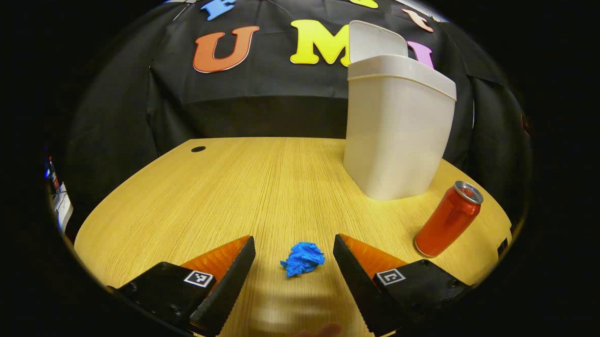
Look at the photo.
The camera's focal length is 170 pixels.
the crumpled blue paper at <302, 258> distance to camera: 5.4 inches
the white bin at <398, 133> depth value: 8.0 inches
the crumpled blue paper at <302, 258> → the white bin at <398, 133> length: 8.8 inches
foreground pick, the surface at <280, 269> vs the wooden table at <236, 189>: the surface at <280, 269>
viewer distance to the surface at <160, 181>: 10.8 inches
the surface at <350, 72> depth from viewpoint: 10.8 inches
range offset the surface at <282, 49> behind the surface at <177, 175>: 6.7 inches
the surface at <160, 181> to the wooden table at <236, 189> straight line: 8.2 inches
